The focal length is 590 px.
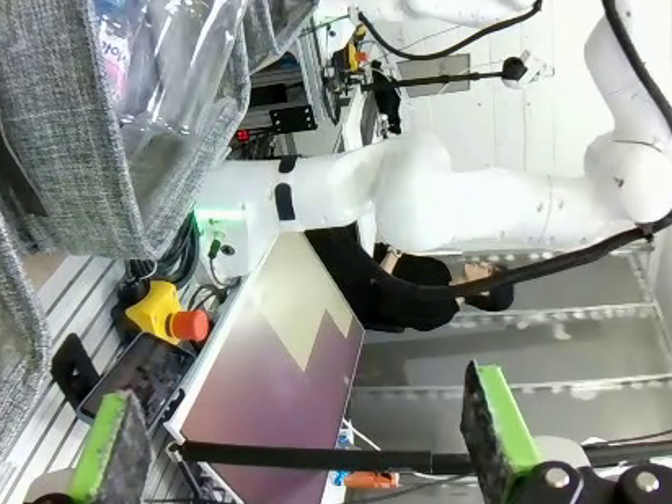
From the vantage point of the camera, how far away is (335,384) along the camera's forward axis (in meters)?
1.180

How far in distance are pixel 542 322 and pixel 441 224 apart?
3.068m

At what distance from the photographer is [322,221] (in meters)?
0.880

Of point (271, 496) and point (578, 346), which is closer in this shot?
point (271, 496)

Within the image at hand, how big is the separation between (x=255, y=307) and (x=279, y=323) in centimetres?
7.4

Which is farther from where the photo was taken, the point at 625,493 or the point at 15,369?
the point at 15,369

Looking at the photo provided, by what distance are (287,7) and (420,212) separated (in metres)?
0.357

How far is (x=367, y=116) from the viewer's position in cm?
250.0

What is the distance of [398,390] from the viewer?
3424 mm

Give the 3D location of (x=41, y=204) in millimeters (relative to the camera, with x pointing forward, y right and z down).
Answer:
(304, -165, -26)

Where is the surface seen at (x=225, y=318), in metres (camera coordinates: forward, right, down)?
(0.920, -0.173, 0.106)

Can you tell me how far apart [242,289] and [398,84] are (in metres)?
1.838

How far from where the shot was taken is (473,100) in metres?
3.251

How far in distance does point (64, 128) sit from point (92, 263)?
0.402 meters

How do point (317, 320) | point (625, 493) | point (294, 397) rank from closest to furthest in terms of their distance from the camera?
1. point (625, 493)
2. point (294, 397)
3. point (317, 320)

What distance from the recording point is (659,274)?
11.300 feet

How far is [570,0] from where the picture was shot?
2.817 metres

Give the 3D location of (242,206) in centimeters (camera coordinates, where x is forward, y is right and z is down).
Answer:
(86.7, -13.8, -6.8)

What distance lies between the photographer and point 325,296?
1.255 m

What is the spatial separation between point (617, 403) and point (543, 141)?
1561 mm

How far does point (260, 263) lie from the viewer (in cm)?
104.7

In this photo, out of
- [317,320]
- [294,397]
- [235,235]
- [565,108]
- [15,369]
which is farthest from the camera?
[565,108]

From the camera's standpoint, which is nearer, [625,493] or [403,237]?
[625,493]
